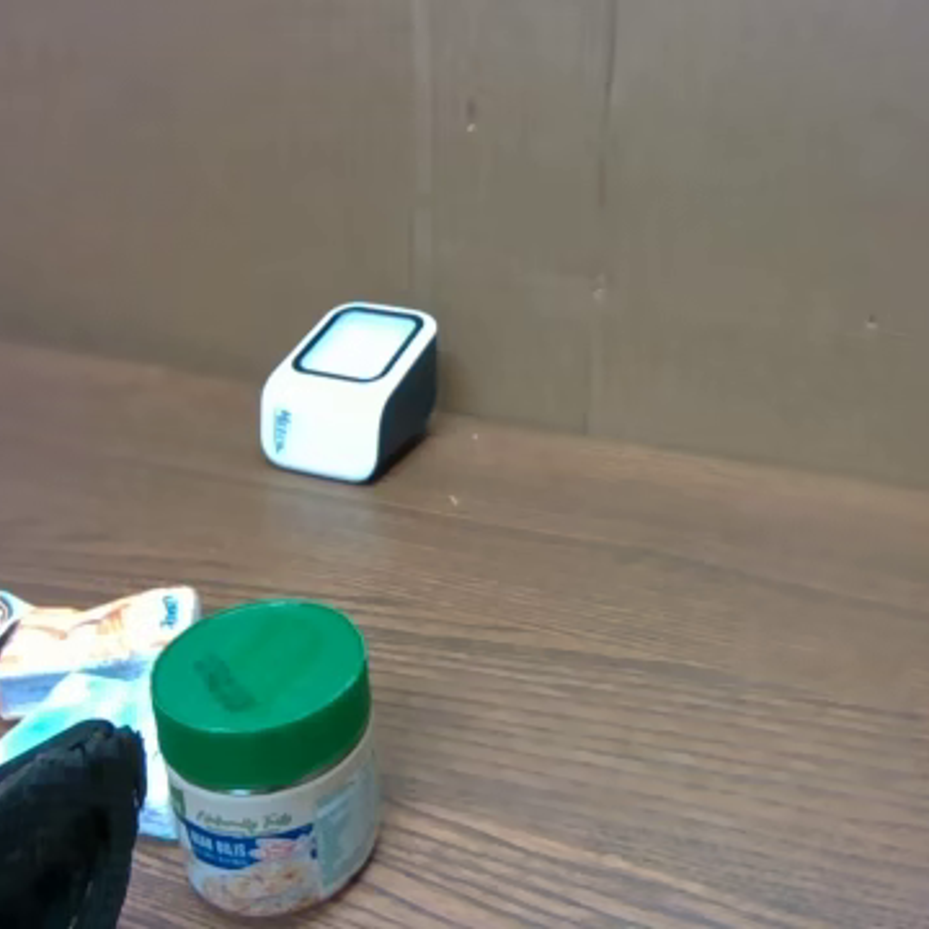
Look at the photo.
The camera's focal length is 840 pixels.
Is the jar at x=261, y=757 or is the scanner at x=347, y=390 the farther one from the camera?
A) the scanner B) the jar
A
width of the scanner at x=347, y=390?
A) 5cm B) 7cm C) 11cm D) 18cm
C
